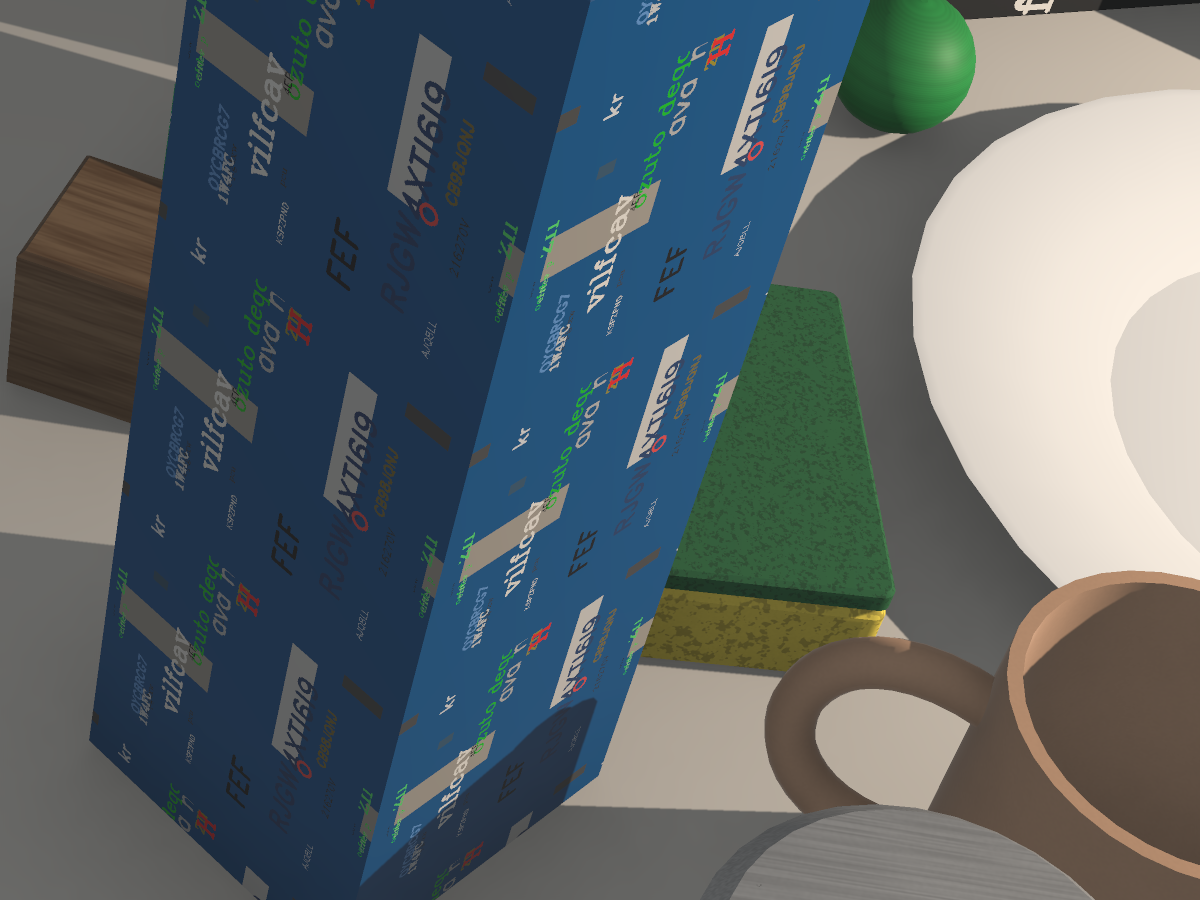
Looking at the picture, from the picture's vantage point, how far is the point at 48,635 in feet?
1.70

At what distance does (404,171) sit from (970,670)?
0.16m

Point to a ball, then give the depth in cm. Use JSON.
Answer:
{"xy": [908, 65], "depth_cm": 68.2}

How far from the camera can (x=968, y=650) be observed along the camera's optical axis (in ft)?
1.88

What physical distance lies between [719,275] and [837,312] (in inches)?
7.58

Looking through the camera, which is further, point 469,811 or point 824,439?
point 824,439

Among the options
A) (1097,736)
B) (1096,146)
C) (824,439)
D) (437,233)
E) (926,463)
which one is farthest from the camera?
(1096,146)

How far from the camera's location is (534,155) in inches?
13.64

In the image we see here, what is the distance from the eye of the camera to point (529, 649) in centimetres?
45.0

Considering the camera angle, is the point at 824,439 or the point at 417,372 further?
the point at 824,439

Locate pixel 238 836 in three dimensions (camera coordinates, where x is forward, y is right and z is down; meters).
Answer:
(0.478, -0.067, 0.072)

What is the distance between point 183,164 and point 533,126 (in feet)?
0.26

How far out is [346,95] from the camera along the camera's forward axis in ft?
1.21

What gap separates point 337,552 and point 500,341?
0.216 feet

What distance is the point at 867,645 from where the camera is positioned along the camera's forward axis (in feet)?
1.56

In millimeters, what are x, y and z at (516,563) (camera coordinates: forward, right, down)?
(422, -14, 19)

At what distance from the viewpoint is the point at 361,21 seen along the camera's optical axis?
35.8 cm

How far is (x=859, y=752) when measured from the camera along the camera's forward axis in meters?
0.55
